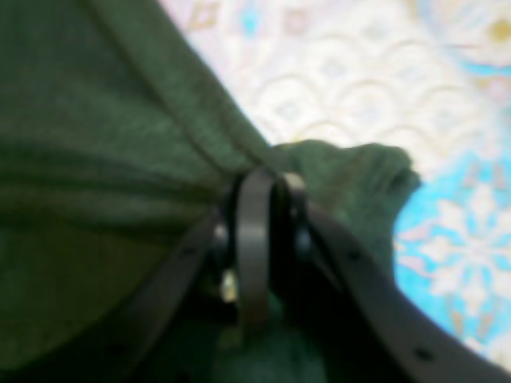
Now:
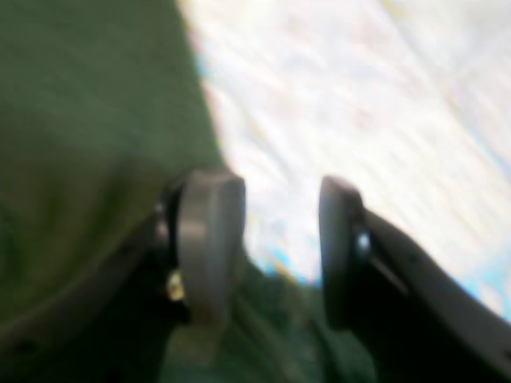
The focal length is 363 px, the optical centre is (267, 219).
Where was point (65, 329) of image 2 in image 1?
on the gripper
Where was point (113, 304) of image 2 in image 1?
on the gripper
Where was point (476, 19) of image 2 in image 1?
out of view
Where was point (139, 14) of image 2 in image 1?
out of view
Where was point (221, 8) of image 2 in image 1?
out of view
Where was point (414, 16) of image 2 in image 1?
out of view
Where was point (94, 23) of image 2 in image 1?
out of view
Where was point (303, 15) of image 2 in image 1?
out of view
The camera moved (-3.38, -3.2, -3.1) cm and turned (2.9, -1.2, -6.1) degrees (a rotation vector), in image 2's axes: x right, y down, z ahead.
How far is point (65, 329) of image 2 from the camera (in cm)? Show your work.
In image 1: it moves with the camera, so can't triangulate
Depth by eye ≈ 6.0 cm
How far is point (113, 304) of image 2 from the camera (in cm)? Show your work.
In image 1: it moves with the camera, so can't triangulate
Depth by eye ≈ 6.8 cm
